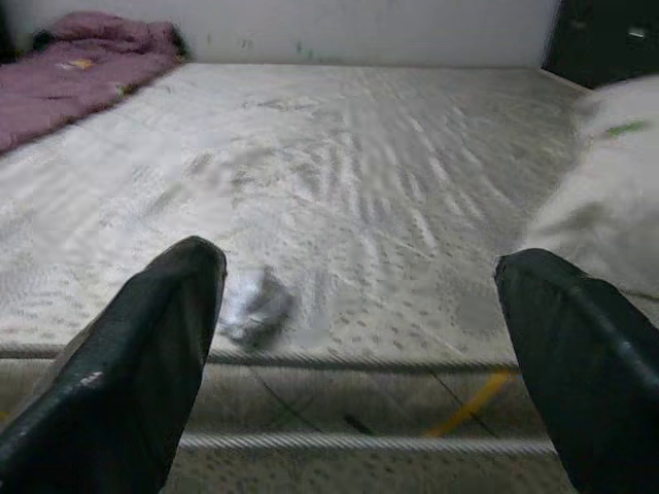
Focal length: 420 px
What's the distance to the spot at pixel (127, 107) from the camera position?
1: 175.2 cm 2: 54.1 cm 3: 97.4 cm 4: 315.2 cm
3
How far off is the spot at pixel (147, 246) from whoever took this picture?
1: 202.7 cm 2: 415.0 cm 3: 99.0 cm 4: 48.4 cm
4
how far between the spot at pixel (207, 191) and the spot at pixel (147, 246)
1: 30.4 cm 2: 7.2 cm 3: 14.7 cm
3
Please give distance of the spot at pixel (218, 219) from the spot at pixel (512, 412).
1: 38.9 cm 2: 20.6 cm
1
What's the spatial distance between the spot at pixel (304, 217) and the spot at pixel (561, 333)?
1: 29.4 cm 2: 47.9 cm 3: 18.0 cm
2
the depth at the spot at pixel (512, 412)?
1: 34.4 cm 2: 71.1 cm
1
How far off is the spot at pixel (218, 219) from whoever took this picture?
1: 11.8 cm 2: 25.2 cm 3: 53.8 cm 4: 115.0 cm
3
